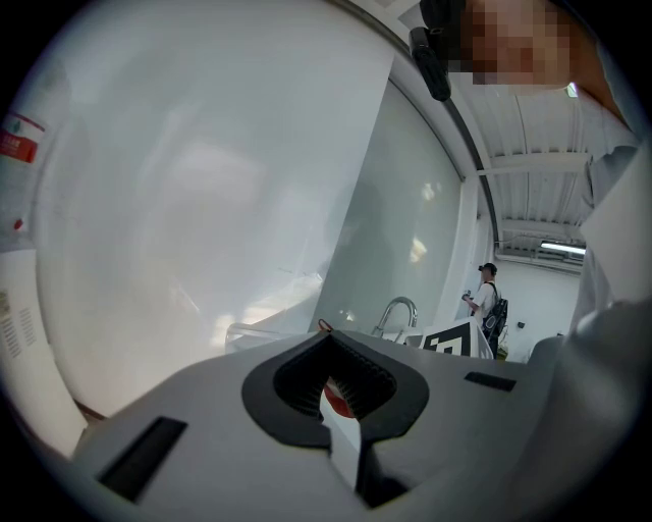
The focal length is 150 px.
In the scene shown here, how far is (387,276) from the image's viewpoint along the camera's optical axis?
86.8cm

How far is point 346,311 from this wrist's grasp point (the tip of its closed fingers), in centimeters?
67.9

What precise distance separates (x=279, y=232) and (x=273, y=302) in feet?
0.652

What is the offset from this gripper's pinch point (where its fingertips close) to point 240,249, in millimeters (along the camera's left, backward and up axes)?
(227, -254, 75)

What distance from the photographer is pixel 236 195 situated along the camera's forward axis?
341 millimetres

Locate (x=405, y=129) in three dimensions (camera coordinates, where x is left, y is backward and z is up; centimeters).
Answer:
(-57.6, -84.4, 92.6)

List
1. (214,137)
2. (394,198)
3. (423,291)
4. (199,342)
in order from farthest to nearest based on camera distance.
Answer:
(423,291) > (394,198) > (199,342) > (214,137)

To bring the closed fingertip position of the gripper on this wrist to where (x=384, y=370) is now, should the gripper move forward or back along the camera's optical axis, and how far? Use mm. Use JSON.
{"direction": "back", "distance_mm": 53}

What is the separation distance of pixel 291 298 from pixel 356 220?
0.465 meters

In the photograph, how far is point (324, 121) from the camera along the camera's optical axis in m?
0.415

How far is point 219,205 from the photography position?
325 mm

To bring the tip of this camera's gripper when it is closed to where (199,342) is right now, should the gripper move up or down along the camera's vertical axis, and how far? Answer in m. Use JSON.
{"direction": "down", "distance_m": 0.184}

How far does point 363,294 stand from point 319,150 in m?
0.677

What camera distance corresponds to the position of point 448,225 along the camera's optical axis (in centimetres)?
128.8

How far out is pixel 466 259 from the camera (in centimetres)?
133.2

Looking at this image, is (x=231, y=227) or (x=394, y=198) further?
(x=394, y=198)

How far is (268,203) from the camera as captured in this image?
0.381 metres

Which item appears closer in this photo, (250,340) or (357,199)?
(250,340)

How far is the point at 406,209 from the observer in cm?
89.4

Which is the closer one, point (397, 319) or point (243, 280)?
point (243, 280)

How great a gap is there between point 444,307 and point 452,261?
1.686ft

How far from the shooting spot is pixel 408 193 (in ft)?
2.909

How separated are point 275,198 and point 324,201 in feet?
0.486

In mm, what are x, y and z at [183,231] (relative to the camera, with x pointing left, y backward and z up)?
(346, -292, 63)

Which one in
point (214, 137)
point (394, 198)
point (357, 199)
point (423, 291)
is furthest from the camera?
point (423, 291)

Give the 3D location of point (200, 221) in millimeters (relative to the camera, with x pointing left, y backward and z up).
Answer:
(308, -308, 88)

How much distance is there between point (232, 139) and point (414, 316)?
0.737m
